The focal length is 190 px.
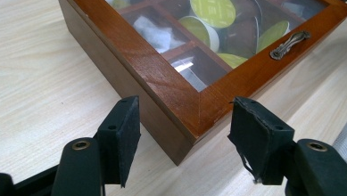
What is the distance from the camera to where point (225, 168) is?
161 mm

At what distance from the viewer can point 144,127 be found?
6.65 inches

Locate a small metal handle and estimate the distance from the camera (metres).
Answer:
(290, 44), 0.158 metres

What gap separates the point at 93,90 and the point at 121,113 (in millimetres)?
113

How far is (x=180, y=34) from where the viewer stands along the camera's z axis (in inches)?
6.61

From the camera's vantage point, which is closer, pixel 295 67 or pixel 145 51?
pixel 145 51

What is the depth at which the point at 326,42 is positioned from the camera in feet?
0.961

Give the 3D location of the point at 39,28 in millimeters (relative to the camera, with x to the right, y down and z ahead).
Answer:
(-150, -78, 215)

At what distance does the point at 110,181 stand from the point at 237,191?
0.116m

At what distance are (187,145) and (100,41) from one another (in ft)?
0.342

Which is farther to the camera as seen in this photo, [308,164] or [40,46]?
[40,46]

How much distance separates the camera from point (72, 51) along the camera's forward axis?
0.670 feet

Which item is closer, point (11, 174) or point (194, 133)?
point (194, 133)

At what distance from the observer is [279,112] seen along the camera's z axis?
204 mm

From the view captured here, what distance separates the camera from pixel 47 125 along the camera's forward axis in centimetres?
15.6

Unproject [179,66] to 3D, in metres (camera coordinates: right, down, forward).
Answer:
(0.005, -0.025, 0.151)

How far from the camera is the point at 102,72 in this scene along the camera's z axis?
0.628ft

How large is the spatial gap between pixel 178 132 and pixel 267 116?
0.189 feet
